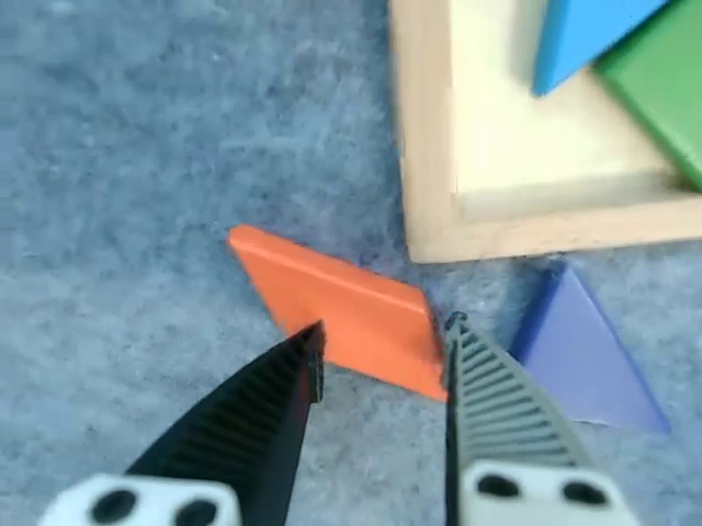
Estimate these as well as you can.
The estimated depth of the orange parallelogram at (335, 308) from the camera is 115 millimeters.
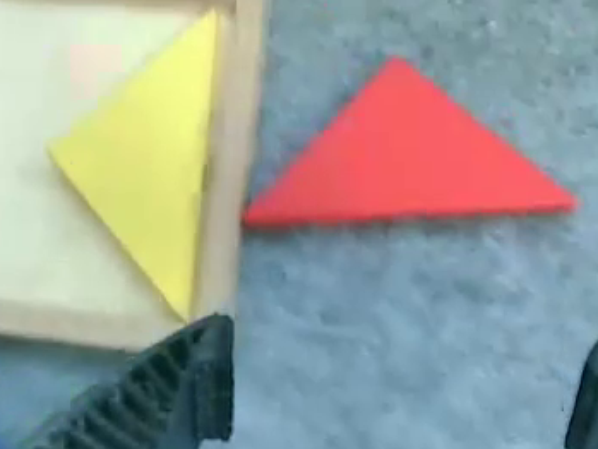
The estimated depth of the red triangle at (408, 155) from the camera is 226 millimeters.
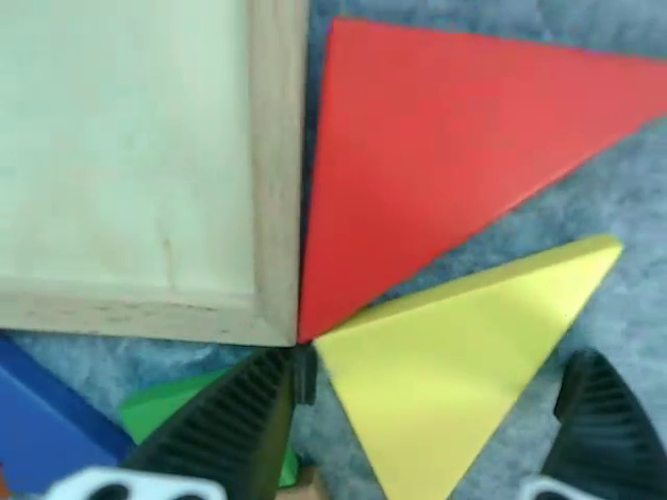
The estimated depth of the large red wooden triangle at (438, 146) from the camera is 92 millimeters.
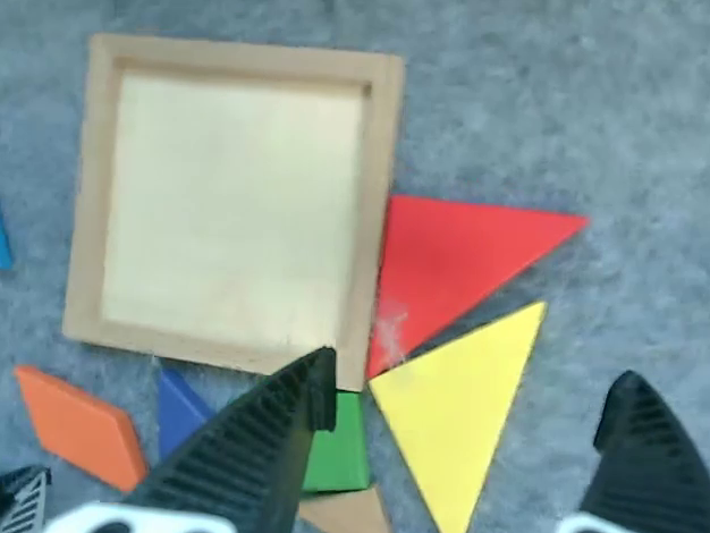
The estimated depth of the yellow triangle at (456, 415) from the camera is 179 millimeters.
